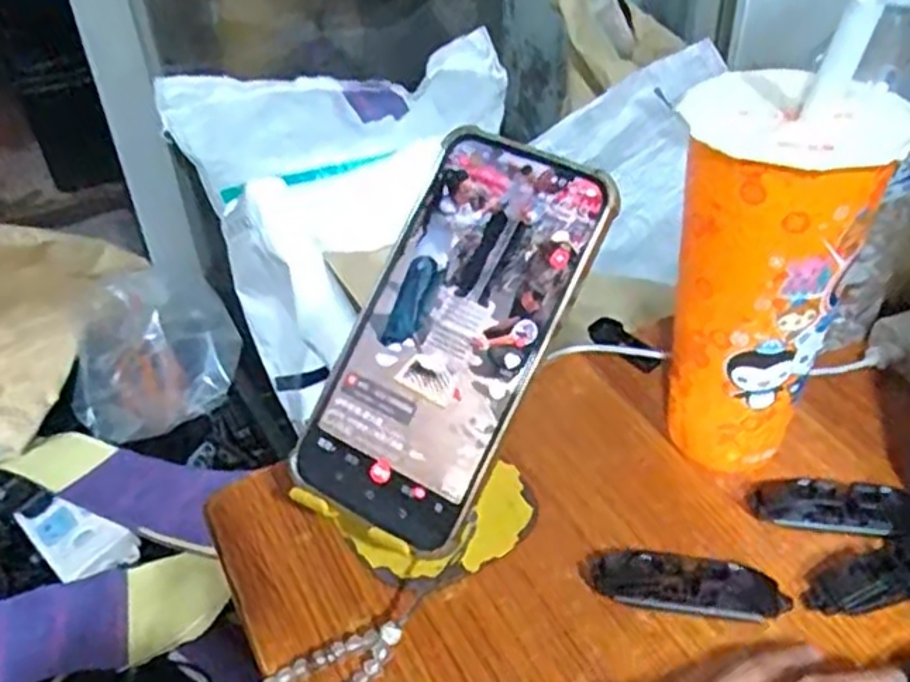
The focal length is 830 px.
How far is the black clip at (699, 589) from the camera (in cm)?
35.9
